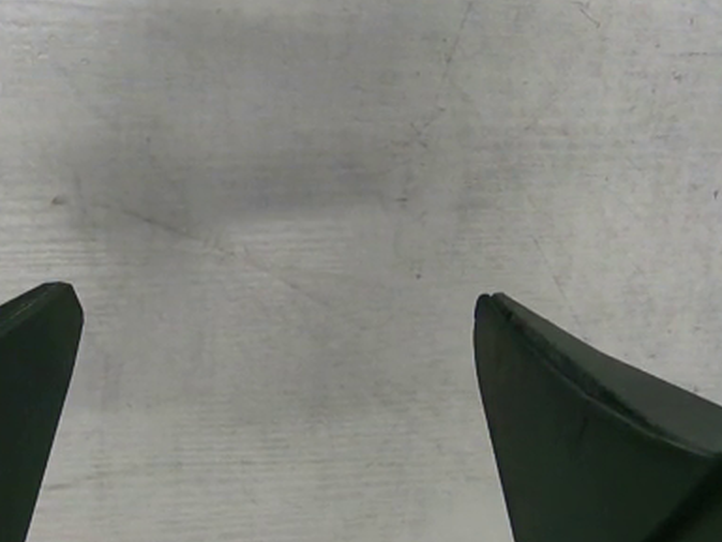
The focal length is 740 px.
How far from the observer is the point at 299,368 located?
0.24 meters

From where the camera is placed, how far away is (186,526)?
25.5 cm

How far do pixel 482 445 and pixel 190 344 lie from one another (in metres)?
0.11

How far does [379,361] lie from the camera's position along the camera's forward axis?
0.25 metres

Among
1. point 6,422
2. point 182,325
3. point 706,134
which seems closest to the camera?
point 6,422

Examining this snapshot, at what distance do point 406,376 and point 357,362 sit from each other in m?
0.02

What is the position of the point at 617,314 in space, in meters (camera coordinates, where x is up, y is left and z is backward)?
(-0.015, -0.089, -0.266)

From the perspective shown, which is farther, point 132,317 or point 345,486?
point 345,486

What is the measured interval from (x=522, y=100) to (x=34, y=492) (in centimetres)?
17.5

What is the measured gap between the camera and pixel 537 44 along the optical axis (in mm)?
226

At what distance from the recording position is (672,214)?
0.844 ft

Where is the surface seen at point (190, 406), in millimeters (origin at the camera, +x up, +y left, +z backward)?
(-44, 56, -240)

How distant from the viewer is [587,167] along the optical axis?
24.4 cm

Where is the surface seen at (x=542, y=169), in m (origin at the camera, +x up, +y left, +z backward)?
(0.033, -0.058, -0.240)

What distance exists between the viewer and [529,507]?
11.9 cm

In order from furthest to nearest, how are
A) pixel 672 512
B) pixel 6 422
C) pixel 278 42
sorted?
pixel 278 42 > pixel 6 422 > pixel 672 512

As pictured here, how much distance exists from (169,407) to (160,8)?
12.5cm

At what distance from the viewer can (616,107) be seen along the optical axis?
23.9 centimetres

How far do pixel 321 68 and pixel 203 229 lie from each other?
6.0cm

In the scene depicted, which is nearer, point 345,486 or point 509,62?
point 509,62

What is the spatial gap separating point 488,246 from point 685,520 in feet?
0.58

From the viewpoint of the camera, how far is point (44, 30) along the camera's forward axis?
19.1 cm

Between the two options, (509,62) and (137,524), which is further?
(137,524)
